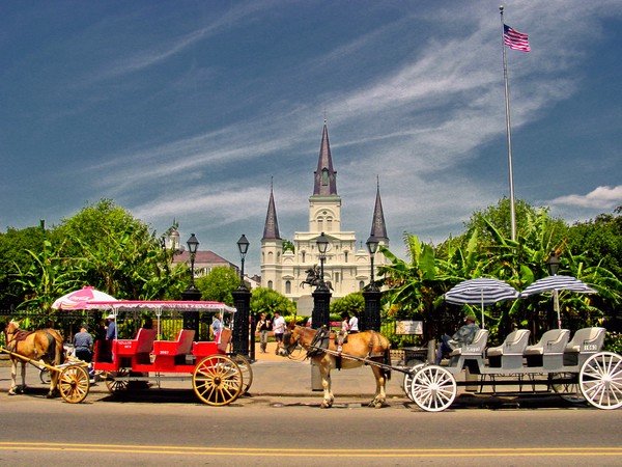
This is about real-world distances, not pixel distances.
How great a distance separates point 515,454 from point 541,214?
17152mm

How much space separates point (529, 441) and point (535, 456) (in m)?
0.93

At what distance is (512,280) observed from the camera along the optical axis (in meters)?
20.7

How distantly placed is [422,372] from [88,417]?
597 centimetres

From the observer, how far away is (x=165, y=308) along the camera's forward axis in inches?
500

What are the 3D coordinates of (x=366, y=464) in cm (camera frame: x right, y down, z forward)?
(64, 266, 692)

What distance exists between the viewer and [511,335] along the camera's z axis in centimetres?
1165

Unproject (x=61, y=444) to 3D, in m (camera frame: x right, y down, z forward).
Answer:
(-3.33, 2.82, 8.02)

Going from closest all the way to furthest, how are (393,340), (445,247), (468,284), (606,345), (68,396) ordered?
1. (68,396)
2. (468,284)
3. (606,345)
4. (393,340)
5. (445,247)

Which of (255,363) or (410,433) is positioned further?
(255,363)

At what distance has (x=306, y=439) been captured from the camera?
8.42 metres

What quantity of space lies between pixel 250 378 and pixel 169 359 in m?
2.00

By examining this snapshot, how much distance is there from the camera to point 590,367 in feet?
36.8

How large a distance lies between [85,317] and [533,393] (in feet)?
53.8

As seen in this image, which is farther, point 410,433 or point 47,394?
point 47,394

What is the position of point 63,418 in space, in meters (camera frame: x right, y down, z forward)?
(-4.20, 3.14, 10.19)

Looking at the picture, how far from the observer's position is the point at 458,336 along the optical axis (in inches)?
475

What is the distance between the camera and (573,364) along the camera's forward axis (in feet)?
37.6

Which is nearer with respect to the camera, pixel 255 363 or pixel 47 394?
pixel 47 394

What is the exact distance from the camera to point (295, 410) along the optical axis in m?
11.6

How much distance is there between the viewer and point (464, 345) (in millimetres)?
11453

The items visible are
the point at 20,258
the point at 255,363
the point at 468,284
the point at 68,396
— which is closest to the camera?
the point at 68,396
